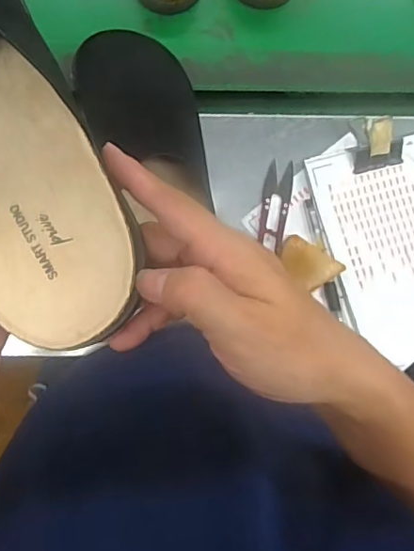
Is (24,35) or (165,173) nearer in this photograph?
(24,35)

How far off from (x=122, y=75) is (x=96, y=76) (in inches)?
0.99

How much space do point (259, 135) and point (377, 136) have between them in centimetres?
11.1

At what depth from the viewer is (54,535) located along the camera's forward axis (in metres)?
0.26

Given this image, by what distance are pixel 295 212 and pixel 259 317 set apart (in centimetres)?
33.9

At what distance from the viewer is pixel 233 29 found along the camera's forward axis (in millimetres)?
573

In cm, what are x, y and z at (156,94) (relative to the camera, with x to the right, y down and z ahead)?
(-4.9, -17.4, 49.3)

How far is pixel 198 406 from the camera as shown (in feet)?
1.12

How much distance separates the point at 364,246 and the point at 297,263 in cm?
7.1

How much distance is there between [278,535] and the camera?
25.0 cm

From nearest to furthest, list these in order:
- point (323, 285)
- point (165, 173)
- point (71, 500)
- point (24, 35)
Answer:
point (24, 35), point (71, 500), point (165, 173), point (323, 285)

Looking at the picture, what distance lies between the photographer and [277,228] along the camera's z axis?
0.55m

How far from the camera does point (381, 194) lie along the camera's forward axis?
0.56 m

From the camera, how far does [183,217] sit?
242 millimetres

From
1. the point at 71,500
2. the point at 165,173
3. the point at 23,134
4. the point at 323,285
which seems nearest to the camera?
the point at 23,134

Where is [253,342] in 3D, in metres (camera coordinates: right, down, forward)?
(0.017, 0.026, 0.229)

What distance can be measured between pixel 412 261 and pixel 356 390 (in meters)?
0.34

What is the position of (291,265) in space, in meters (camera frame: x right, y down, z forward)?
(0.078, -0.013, 0.544)

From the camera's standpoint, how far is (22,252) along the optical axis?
23.8 centimetres

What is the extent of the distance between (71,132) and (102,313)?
81 millimetres

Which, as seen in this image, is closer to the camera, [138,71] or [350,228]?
[138,71]

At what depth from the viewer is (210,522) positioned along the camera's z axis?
25.8cm

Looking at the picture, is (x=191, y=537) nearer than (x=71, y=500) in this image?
Yes
